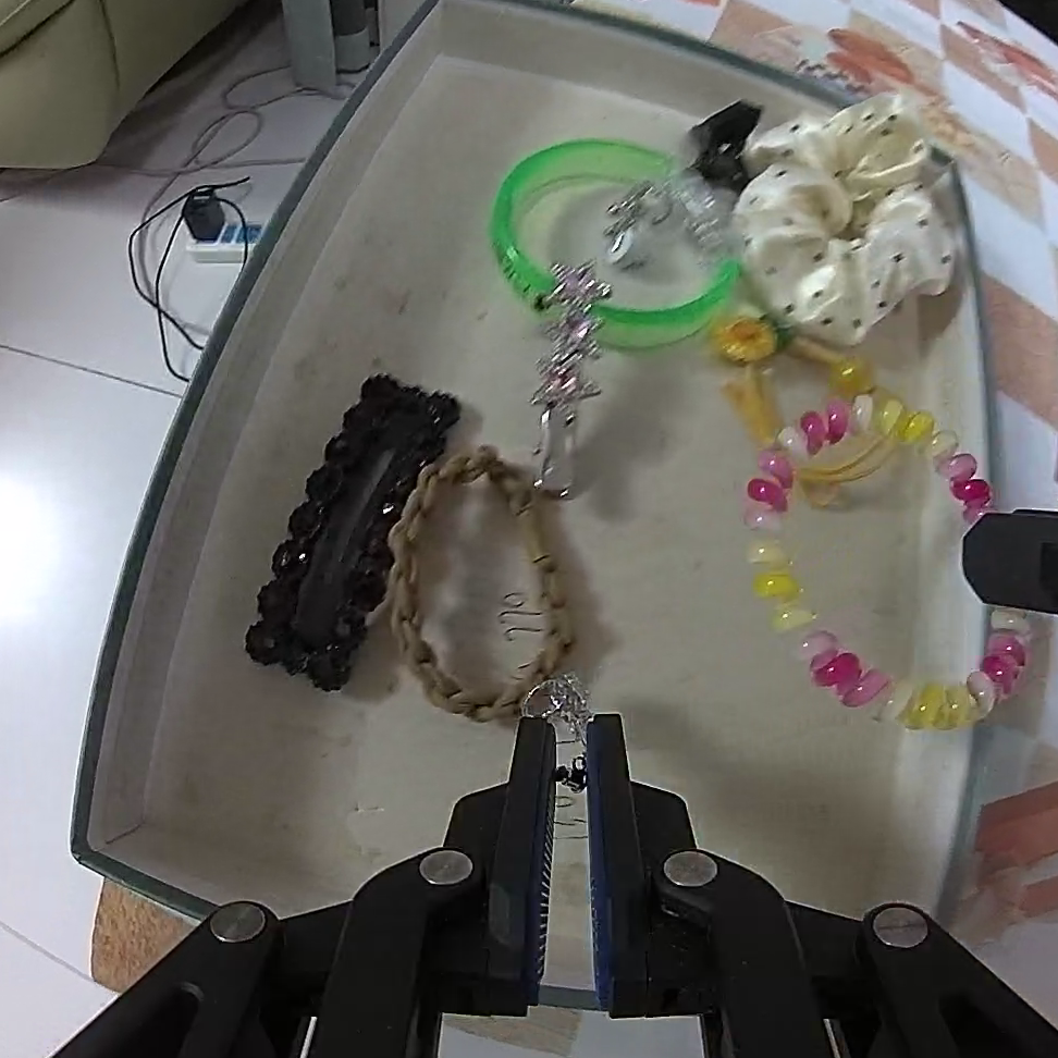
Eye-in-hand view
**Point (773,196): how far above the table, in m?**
Roughly 0.02 metres

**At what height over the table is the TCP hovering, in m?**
Roughly 0.03 metres

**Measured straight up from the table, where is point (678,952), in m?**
Roughly 0.09 metres

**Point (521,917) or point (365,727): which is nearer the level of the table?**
Point (365,727)

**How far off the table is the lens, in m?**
Roughly 0.16 metres

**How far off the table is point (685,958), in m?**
Roughly 0.09 metres

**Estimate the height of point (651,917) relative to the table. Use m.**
Roughly 0.09 metres

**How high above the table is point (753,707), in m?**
Roughly 0.00 metres

